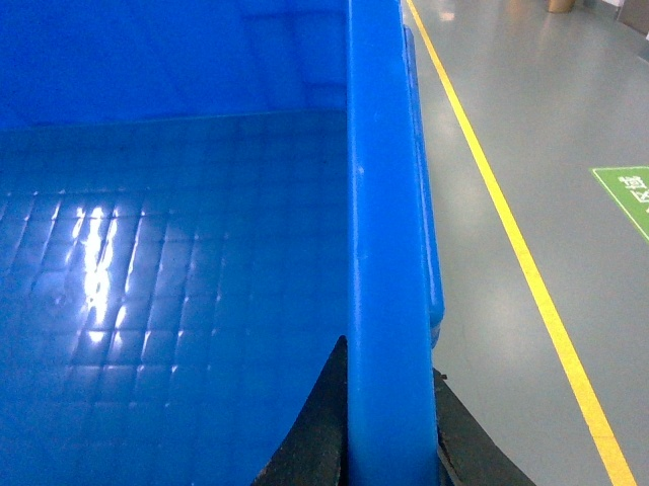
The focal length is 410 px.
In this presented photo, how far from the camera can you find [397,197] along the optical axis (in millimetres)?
86

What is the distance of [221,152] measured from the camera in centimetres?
30.0

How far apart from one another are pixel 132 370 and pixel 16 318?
0.091m

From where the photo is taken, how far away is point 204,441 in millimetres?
219

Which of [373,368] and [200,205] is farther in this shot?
[200,205]

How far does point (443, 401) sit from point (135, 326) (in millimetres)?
229

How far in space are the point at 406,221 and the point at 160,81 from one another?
0.896 feet

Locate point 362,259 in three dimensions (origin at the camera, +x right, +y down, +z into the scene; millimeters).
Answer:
(6, 2, 81)

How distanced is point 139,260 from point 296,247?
10.5cm

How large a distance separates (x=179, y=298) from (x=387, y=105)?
0.204m

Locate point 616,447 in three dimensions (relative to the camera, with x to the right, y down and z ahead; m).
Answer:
(0.736, 0.512, 1.051)

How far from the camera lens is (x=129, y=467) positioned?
22.0 cm

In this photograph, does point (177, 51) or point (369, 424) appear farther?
point (177, 51)

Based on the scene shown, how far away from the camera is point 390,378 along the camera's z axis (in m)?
0.072

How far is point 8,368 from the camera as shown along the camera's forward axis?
0.780 feet

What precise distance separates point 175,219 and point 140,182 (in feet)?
0.150

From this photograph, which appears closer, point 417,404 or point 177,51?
point 417,404

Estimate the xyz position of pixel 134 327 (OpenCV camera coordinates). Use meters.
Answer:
(-0.123, 0.048, 0.250)

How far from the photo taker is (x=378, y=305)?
7.7cm

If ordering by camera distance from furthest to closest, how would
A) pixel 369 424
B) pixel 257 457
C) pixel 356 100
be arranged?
pixel 257 457
pixel 356 100
pixel 369 424

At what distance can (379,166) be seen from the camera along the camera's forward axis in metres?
0.090

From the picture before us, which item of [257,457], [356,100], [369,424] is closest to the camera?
[369,424]

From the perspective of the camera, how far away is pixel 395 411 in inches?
2.71
